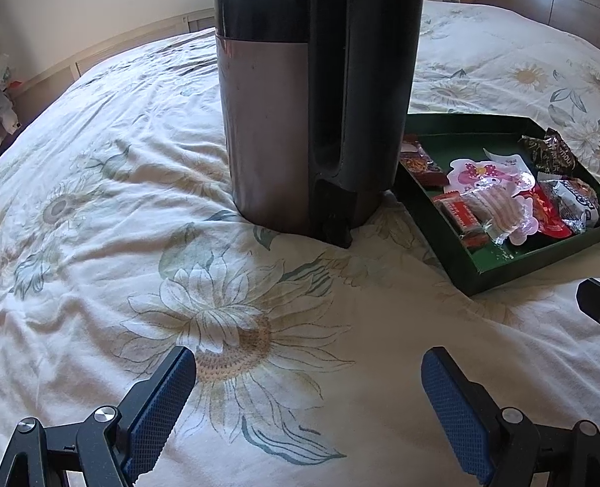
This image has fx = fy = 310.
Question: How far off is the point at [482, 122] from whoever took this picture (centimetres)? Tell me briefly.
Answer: 35.5 cm or so.

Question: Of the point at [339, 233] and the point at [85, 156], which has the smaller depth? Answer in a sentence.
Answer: The point at [339, 233] is nearer.

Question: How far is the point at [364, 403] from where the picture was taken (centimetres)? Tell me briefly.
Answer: 14.2 cm from the camera.

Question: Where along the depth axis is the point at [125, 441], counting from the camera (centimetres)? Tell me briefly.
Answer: 5.9 cm, roughly.

